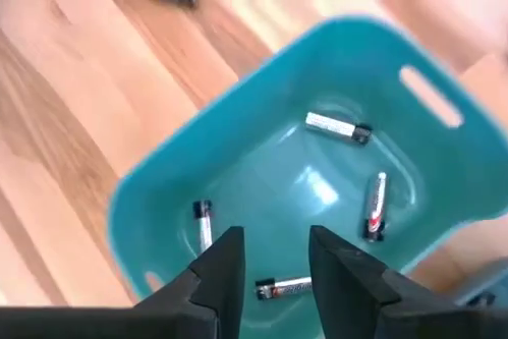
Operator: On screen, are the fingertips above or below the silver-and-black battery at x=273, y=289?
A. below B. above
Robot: B.
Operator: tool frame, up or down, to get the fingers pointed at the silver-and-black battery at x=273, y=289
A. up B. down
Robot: B.
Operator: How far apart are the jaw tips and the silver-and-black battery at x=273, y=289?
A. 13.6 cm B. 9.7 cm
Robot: A.
